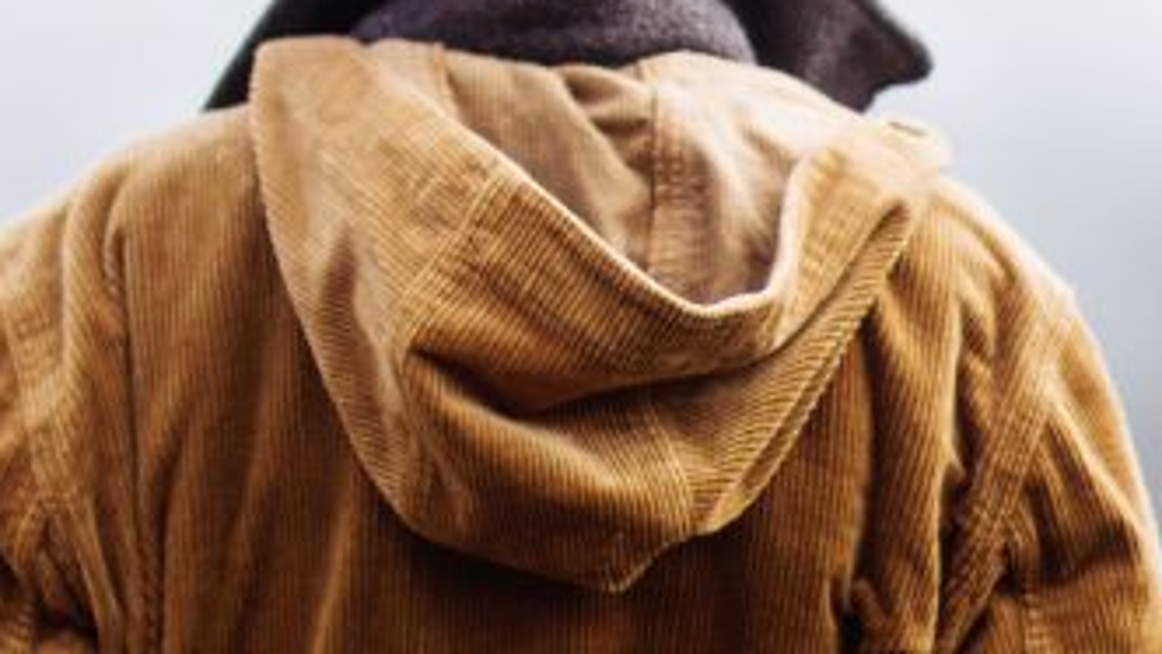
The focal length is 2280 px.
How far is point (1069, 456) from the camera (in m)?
0.988
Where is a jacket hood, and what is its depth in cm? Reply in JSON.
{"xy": [575, 281], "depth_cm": 88.1}
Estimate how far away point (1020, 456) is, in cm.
98.4
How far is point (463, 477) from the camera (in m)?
0.887
